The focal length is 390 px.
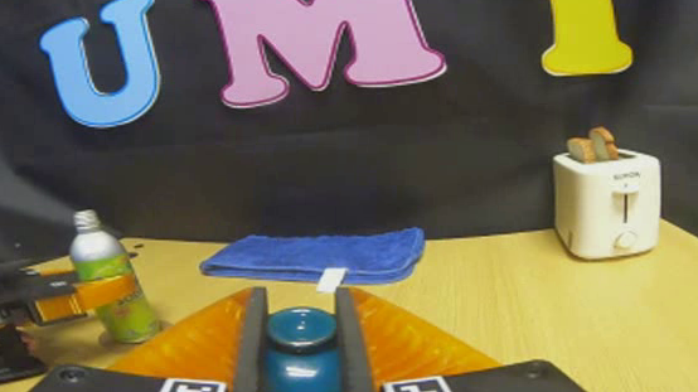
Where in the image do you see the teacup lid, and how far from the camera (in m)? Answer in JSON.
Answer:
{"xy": [301, 357], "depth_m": 0.113}

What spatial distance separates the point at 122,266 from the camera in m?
0.334

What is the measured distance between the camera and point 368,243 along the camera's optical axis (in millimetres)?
592

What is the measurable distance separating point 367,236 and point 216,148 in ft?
0.988

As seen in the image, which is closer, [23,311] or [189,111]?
[23,311]

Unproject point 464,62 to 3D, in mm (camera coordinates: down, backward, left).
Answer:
(-197, -464, -160)

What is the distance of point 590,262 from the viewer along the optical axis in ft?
1.273

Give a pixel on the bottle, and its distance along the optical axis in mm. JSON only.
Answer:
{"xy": [135, 320], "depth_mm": 347}

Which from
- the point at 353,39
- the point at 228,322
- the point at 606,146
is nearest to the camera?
the point at 228,322

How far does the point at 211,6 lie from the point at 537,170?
1.861 feet

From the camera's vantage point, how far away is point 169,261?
0.630 metres

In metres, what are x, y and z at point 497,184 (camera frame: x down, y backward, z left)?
(-0.015, -0.536, -0.222)

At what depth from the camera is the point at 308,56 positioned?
511mm

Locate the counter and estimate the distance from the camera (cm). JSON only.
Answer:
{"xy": [561, 324], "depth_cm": 29.4}

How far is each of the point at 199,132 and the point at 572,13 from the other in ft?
2.043

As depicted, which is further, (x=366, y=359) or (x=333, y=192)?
(x=333, y=192)

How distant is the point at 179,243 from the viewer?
72.2 centimetres

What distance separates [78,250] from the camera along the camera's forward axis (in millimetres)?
309

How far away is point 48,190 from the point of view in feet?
2.426

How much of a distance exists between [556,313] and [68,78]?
922mm
